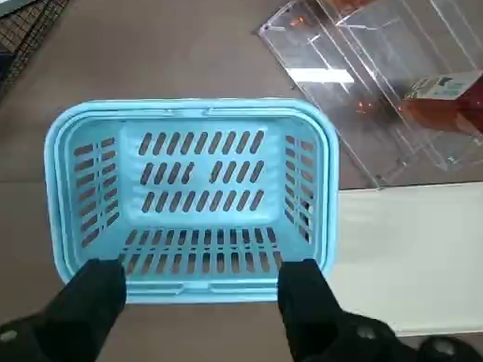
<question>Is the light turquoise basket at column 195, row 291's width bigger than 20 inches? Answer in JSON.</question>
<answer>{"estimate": false}</answer>
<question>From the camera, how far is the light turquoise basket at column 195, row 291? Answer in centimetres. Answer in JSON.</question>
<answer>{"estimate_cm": 42.6}</answer>
